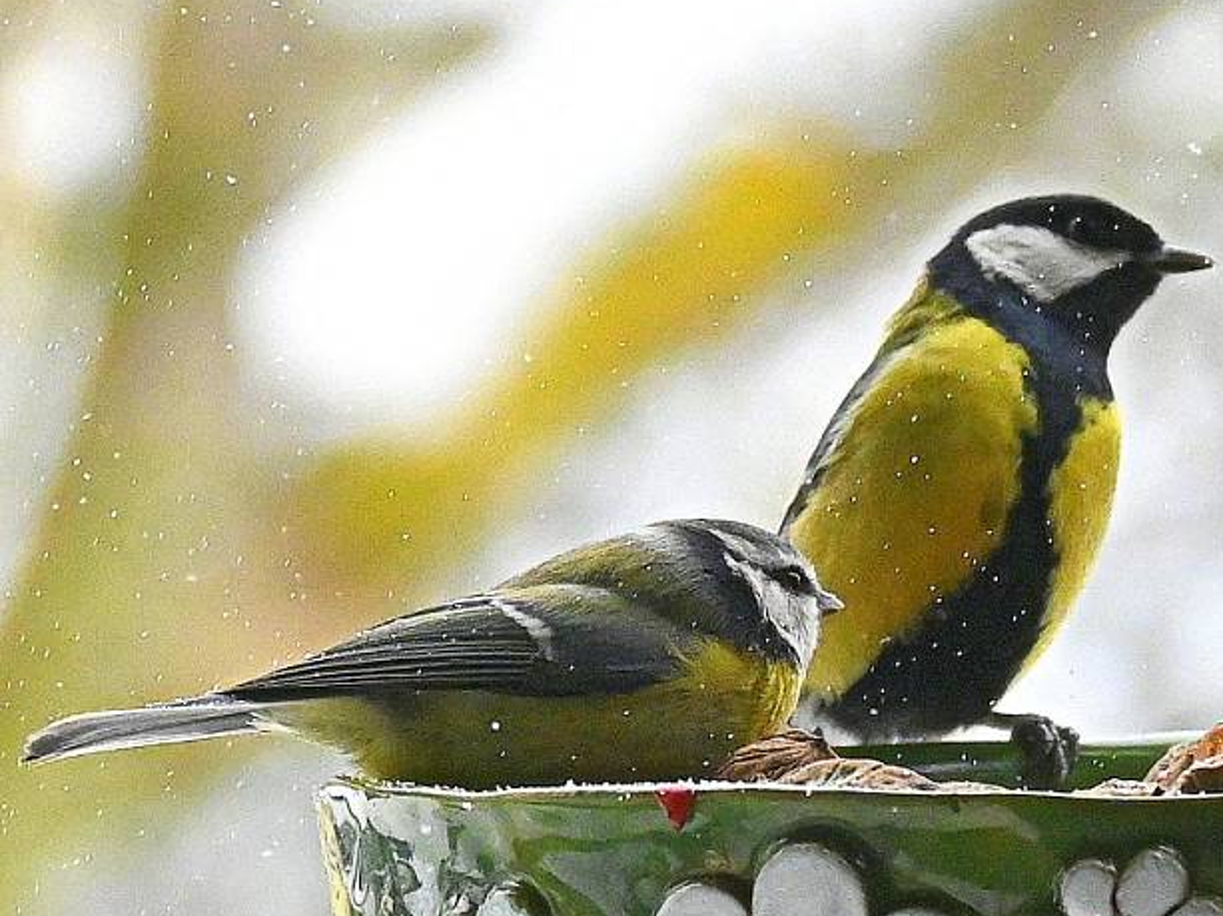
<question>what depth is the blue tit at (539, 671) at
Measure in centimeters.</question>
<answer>The blue tit at (539, 671) sits about 44.1 cm away.</answer>
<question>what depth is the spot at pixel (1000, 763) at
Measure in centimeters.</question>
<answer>The spot at pixel (1000, 763) sits about 48.7 cm away.</answer>
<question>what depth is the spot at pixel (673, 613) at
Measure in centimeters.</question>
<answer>The spot at pixel (673, 613) sits about 46.6 cm away.</answer>
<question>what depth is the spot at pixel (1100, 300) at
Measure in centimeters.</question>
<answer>The spot at pixel (1100, 300) sits about 59.1 cm away.</answer>
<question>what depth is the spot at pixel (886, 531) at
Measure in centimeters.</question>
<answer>The spot at pixel (886, 531) sits about 54.4 cm away.</answer>
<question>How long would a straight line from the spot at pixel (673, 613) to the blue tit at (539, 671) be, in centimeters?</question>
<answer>About 3.2 cm.</answer>
